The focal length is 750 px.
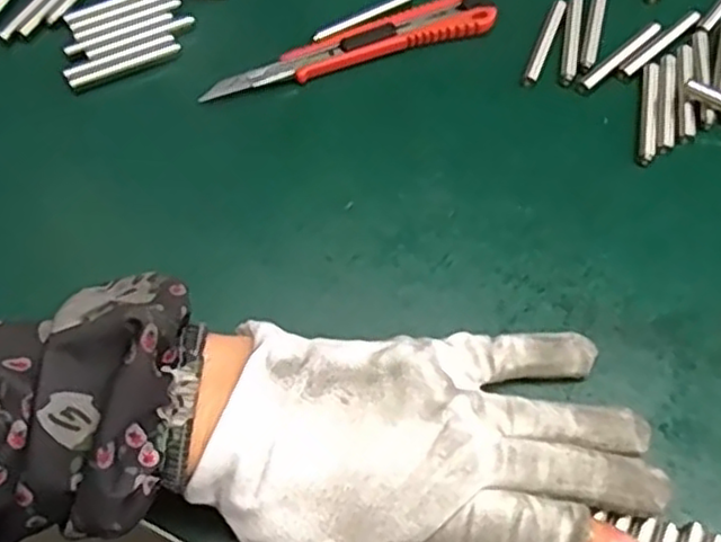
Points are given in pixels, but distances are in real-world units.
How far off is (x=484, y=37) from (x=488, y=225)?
114 millimetres

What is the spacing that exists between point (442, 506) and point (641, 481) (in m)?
0.072

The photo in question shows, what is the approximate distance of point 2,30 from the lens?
40.9cm

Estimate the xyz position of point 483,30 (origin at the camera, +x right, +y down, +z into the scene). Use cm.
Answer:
(6.4, -12.5, 39.0)

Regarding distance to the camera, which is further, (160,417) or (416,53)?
(416,53)

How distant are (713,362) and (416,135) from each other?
0.551 feet

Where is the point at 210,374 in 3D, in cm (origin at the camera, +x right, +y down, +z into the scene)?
(-4.9, 3.4, 24.5)

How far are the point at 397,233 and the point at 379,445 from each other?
11.6 cm

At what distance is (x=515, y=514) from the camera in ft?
0.806

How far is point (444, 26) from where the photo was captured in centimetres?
38.8

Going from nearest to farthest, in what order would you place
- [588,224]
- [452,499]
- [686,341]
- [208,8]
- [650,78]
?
[452,499] → [686,341] → [588,224] → [650,78] → [208,8]

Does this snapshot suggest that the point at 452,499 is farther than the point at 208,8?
No

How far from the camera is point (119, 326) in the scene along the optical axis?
22.6cm

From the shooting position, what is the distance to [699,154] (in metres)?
0.347

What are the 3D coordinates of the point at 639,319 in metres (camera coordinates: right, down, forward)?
(0.115, 0.020, 0.307)

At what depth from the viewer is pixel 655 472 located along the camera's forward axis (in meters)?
0.266

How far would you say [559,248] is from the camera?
328 millimetres

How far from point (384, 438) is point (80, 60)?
0.272 meters

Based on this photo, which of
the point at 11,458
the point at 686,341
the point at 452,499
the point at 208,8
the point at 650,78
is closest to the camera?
the point at 11,458

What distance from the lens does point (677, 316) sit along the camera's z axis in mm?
307

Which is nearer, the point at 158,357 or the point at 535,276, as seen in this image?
the point at 158,357

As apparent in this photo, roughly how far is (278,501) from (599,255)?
176 millimetres

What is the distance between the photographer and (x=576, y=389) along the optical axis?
0.295 metres
